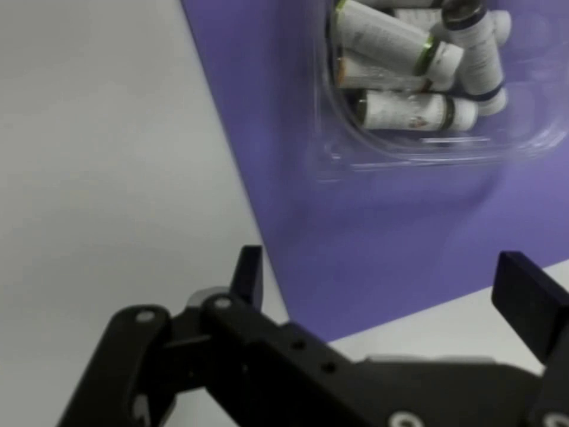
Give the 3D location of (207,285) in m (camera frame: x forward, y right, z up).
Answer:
(0.308, -0.054, -0.051)

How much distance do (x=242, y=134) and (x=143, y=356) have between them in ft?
0.688

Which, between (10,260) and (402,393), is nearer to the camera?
(402,393)

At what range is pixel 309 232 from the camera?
0.307 metres

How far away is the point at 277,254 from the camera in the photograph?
30.8cm

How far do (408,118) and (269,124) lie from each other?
8.9 cm

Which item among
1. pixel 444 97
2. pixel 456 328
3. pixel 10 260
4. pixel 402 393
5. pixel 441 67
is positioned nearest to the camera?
pixel 402 393

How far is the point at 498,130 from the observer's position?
1.002 feet

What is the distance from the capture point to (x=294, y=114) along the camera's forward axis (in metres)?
0.288

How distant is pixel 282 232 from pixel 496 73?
16.9cm

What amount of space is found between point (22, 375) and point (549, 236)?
39.8 cm

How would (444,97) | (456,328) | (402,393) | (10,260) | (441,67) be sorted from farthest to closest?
(456,328) → (10,260) → (444,97) → (441,67) → (402,393)

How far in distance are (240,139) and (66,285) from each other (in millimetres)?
153

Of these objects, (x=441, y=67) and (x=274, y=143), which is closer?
(x=441, y=67)

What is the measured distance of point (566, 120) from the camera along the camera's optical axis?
310 mm

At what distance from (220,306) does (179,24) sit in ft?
0.703

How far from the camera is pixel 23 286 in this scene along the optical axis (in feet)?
0.968

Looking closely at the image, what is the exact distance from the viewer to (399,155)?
301mm

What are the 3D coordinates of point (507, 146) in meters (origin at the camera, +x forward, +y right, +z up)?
(0.309, 0.161, 0.049)

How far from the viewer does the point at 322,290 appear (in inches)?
12.52

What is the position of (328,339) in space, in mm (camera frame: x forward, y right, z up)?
(328, 33, -95)

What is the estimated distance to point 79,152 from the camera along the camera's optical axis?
0.918ft

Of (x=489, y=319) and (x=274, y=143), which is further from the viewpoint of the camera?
(x=489, y=319)
